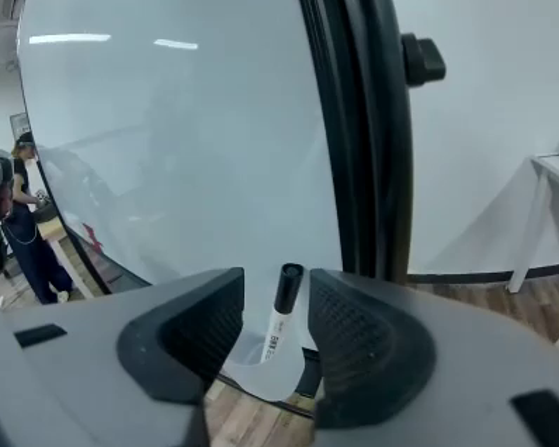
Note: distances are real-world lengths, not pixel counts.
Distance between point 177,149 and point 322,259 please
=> approximately 143mm
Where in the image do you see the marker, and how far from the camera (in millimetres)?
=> 280,314, 162mm
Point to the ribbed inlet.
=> can't see any ribbed inlet
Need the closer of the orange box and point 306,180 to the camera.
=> not in this picture
